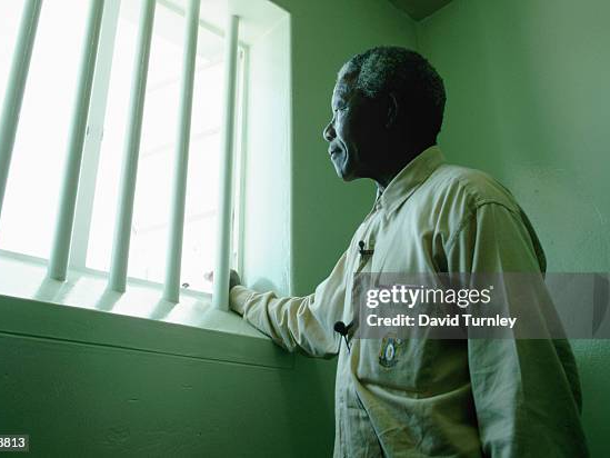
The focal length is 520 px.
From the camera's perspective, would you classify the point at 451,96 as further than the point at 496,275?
Yes

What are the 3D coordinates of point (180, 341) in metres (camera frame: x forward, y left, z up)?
(1.14, 0.27, -0.25)

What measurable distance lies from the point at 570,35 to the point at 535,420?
137cm

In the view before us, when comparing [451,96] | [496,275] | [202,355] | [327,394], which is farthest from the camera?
[451,96]

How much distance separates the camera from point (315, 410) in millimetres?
1326

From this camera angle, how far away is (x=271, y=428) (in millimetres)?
1226

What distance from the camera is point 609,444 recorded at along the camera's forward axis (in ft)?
4.13

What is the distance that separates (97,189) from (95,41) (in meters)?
0.38

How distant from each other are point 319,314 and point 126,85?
3.02 feet

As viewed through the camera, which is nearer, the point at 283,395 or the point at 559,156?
the point at 283,395

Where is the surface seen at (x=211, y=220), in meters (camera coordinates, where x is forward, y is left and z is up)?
(1.63, 0.29, 0.03)

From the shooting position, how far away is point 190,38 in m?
1.48

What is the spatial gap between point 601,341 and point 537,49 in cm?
94

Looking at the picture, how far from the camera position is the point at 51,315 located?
98 cm

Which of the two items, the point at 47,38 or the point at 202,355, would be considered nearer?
the point at 202,355

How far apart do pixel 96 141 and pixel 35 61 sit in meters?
0.28

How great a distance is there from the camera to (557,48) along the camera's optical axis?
5.43 feet

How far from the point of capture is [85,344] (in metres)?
1.00

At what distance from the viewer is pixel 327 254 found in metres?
1.55

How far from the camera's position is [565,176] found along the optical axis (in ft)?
4.96

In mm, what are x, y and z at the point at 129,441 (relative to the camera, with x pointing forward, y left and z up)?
(998, 337, -408)

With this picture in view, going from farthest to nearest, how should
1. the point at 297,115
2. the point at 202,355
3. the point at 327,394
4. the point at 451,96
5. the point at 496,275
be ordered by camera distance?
1. the point at 451,96
2. the point at 297,115
3. the point at 327,394
4. the point at 202,355
5. the point at 496,275

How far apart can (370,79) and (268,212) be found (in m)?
0.54
